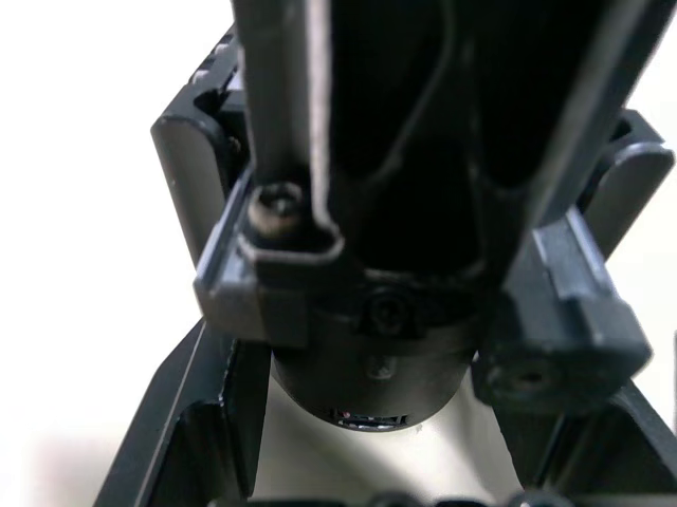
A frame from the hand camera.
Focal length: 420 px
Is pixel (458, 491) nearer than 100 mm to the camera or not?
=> yep
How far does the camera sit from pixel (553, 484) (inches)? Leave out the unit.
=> 2.6
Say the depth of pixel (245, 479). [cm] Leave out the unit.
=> 6.7
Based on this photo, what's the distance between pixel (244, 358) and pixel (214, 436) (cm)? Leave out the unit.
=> 1.3
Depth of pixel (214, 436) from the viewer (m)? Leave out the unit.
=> 0.062
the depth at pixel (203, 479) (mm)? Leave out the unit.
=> 63
